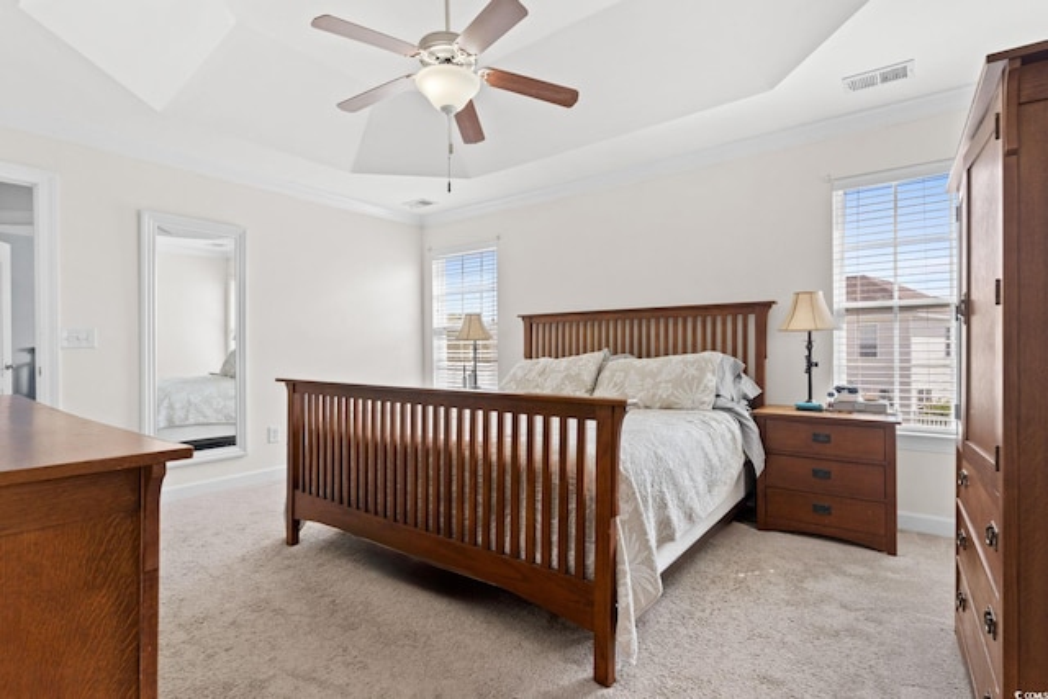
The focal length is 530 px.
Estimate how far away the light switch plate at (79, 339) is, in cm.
337.9
